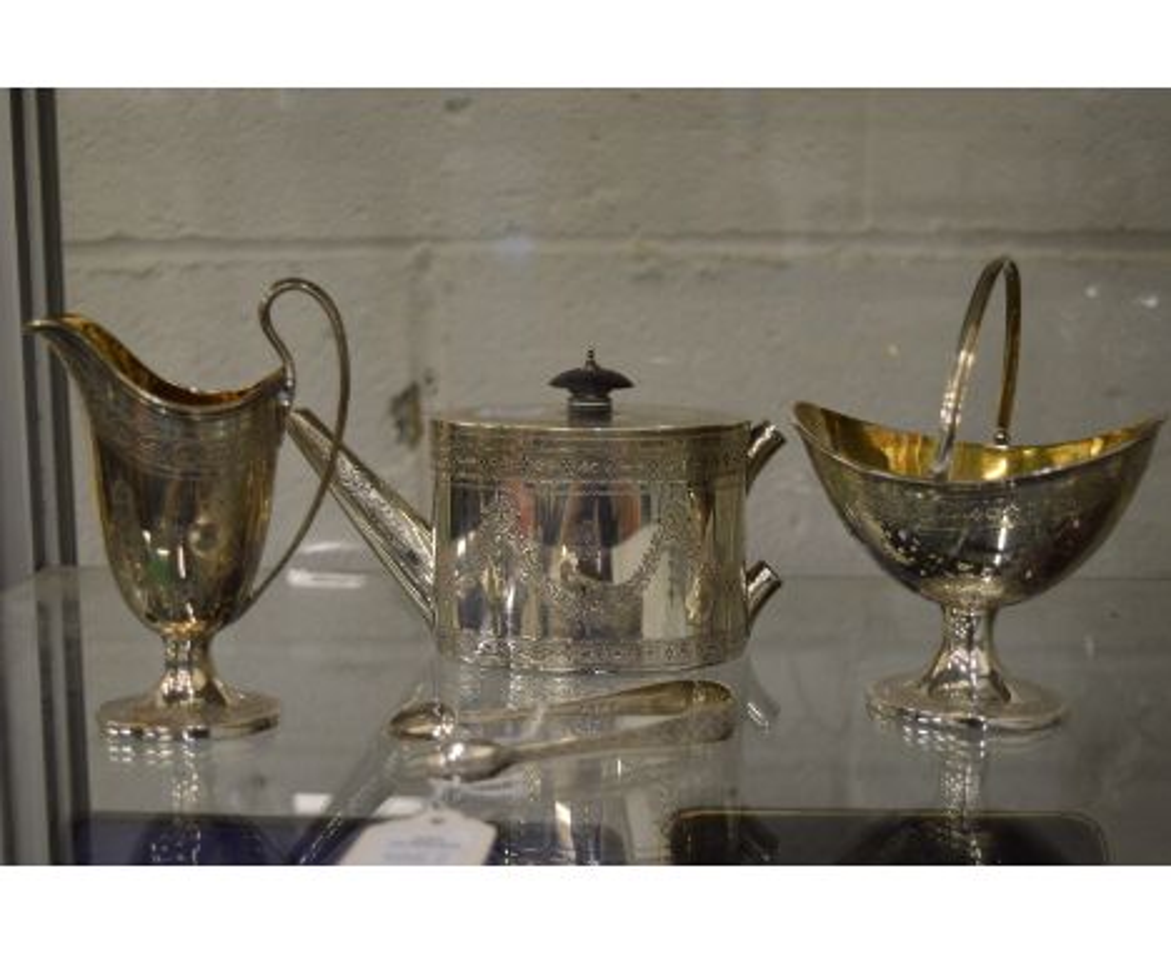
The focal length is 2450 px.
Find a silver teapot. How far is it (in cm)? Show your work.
Position in the image: (574, 531)
Opposite edges: (339, 501), (774, 571)
Size in the image = sqrt((774 - 339)^2 + (571 - 501)^2) = 441 px
True size: about 17.6 cm
Distance = focal length * true size / size in the image = 2450 * 17.6 / 441 = 97.8 cm
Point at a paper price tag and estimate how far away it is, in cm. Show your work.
Position in the image: (424, 842)
Opposite edges: (346, 852), (494, 834)
Size in the image = sqrt((494 - 346)^2 + (852 - 834)^2) = 149 px
True size: about 5.0 cm
Distance = focal length * true size / size in the image = 2450 * 5.0 / 149 = 82.2 cm
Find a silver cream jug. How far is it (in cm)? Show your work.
Position in the image: (186, 509)
Opposite edges: (196, 734), (271, 289)
Size in the image = sqrt((271 - 196)^2 + (734 - 289)^2) = 451 px
True size: about 17.0 cm
Distance = focal length * true size / size in the image = 2450 * 17.0 / 451 = 92.4 cm
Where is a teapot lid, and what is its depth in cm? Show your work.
Position in the image: (591, 409)
Opposite edges: (436, 416), (744, 419)
Size in the image = sqrt((744 - 436)^2 + (419 - 416)^2) = 308 px
True size: about 12.5 cm
Distance = focal length * true size / size in the image = 2450 * 12.5 / 308 = 99.4 cm
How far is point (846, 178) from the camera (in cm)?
119.7
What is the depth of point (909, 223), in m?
1.20
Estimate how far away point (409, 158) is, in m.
1.21
